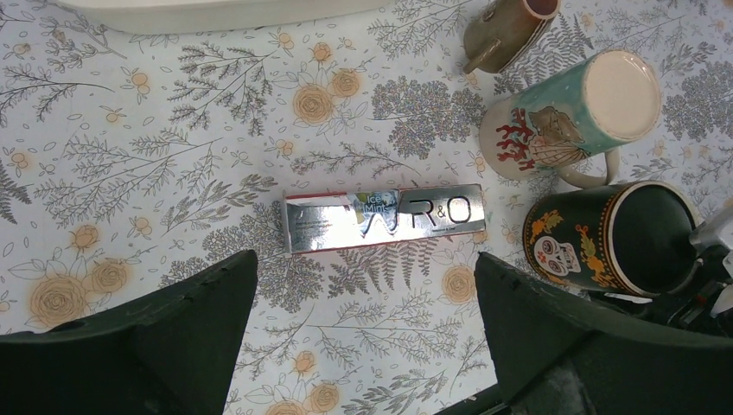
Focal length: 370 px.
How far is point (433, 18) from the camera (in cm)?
40.7
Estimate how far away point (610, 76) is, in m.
0.283
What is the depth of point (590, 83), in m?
0.279
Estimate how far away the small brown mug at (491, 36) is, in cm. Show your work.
Actual size ≈ 8.0 cm
Opposite edges: (464, 36), (540, 36)
Size in pixels = 540 − 464 = 76 px
Distance from the camera = focal length × actual size / size in pixels = 370 × 8.0 / 76 = 38.9 cm
